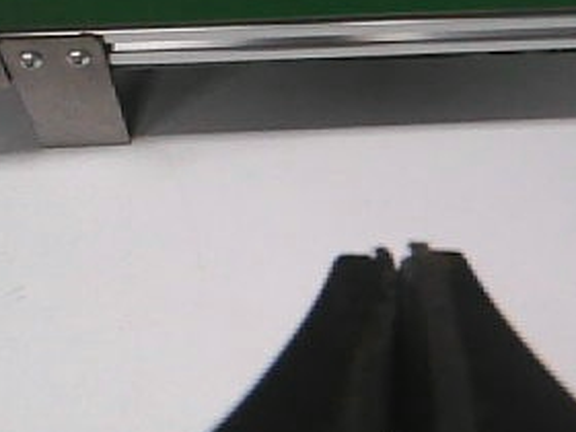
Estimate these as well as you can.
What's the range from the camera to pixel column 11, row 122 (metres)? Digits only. 0.409
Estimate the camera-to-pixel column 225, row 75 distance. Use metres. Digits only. 0.416
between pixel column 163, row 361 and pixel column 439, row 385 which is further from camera pixel column 163, row 361
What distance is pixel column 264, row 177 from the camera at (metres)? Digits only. 0.394
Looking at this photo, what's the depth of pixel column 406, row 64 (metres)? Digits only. 0.416
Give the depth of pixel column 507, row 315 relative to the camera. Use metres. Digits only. 0.369
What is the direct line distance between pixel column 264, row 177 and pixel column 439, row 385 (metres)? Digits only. 0.307
